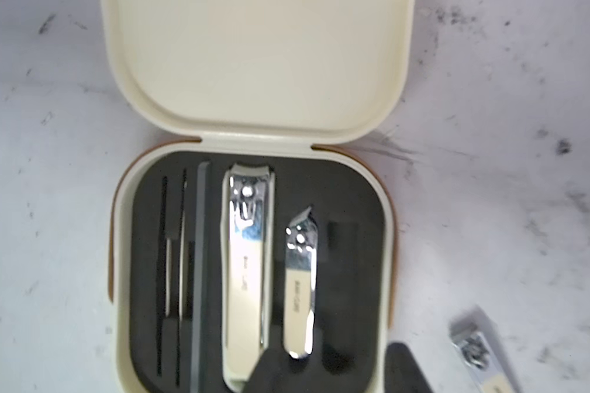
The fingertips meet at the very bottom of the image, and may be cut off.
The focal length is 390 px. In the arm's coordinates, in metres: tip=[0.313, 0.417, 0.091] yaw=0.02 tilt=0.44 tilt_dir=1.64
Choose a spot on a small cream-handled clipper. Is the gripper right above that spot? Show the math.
Small cream-handled clipper: pixel (302, 233)
Going straight down, the gripper lands at: (338, 279)
Error right in the picture ~ -0.015 m
Error up in the picture ~ 0.017 m
Picture right, in the arm's axes = (cos(yaw), sin(yaw)) = (cos(0.02), sin(0.02)) = (1.000, 0.020)
Picture up, in the arm's axes = (-sin(yaw), cos(yaw)) = (-0.020, 1.000)
Move = error right * picture right + error up * picture up = -0.015 * (1.000, 0.020) + 0.017 * (-0.020, 1.000) = (-0.015, 0.017) m
Target = tip + move = (0.313, 0.417) + (-0.015, 0.017) = (0.298, 0.434) m
Length of the move = sqrt((-0.015)**2 + 0.017**2) = 0.023 m
Lined up (within 0.02 m)? 0.023 >= 0.02, so no
